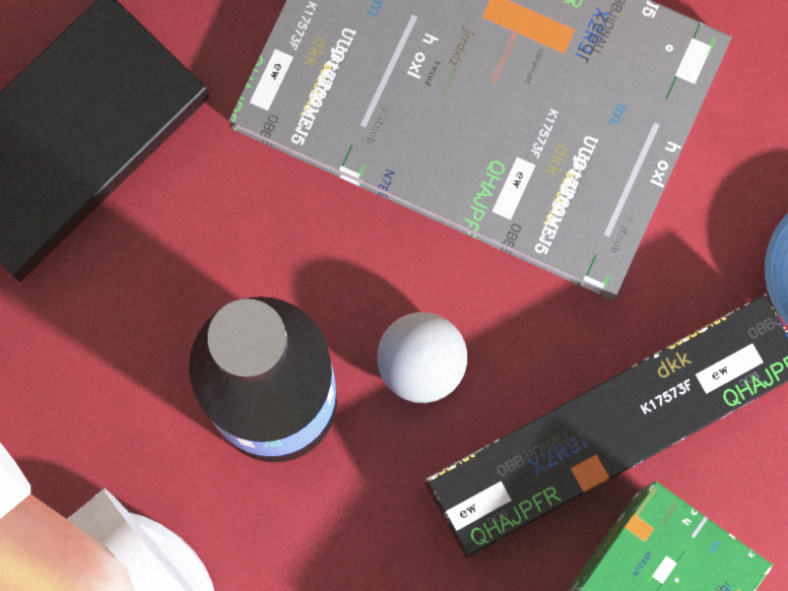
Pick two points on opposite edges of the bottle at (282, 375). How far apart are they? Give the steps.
Actual size ≈ 5.8 cm
Edges: (196, 397), (331, 363)
Size in pixels = √((331 − 196)² + (397 − 363)²) = 139 px
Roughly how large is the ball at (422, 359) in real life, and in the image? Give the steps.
Actual size ≈ 4.2 cm
Edges: (422, 312), (422, 402)
Size in pixels = 402 − 312 = 90 px
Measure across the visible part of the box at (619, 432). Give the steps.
Actual size ≈ 4.1 cm
Edges: (594, 387), (637, 464)
Size in pixels = √((637 − 594)² + (464 − 387)²) = 88 px
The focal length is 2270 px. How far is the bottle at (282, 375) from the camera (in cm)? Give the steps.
Depth = focal length × actual size ÷ size in pixels = 2270 × 5.8 ÷ 139 = 94.7 cm
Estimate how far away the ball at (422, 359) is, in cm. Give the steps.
Depth = focal length × actual size ÷ size in pixels = 2270 × 4.2 ÷ 90 = 105.9 cm
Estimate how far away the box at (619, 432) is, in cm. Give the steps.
Depth = focal length × actual size ÷ size in pixels = 2270 × 4.1 ÷ 88 = 105.8 cm
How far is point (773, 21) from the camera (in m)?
1.13
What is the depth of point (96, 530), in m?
0.96
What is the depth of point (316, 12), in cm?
110.8
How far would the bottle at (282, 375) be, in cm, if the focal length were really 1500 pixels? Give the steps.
Depth = focal length × actual size ÷ size in pixels = 1500 × 5.8 ÷ 139 = 62.6 cm
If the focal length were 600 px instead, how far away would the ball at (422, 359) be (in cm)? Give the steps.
Depth = focal length × actual size ÷ size in pixels = 600 × 4.2 ÷ 90 = 28.0 cm
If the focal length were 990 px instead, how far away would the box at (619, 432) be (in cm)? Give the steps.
Depth = focal length × actual size ÷ size in pixels = 990 × 4.1 ÷ 88 = 46.1 cm
